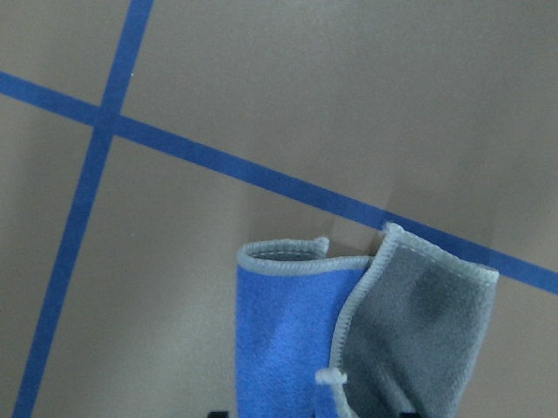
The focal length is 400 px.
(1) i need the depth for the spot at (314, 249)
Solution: Around 19.2 centimeters.
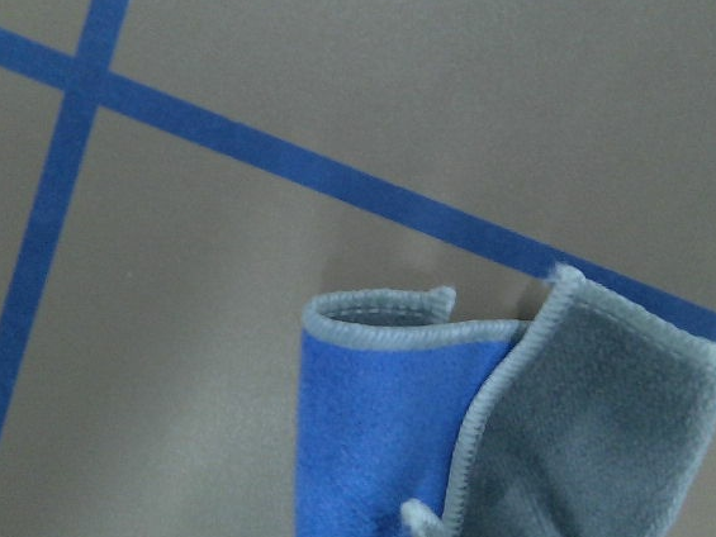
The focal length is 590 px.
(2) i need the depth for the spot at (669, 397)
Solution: Around 16.0 centimeters.
